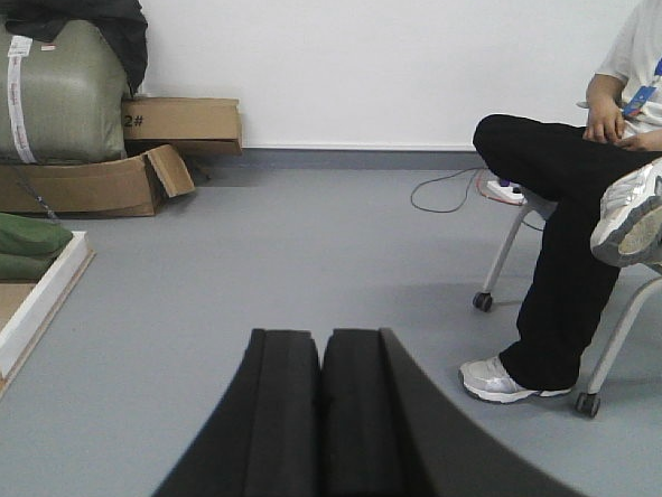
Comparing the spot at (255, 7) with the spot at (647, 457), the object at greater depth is the spot at (255, 7).
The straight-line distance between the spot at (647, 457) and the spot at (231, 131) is 1.8 m.
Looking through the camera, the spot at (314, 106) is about 2.6 m away.
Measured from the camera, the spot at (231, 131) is 2.3 m away.
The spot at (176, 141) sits 2.3 m from the camera.
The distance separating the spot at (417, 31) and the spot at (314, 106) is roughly 0.6 m.
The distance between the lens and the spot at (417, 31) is 2.4 m.
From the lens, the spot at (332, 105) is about 2.6 m away.
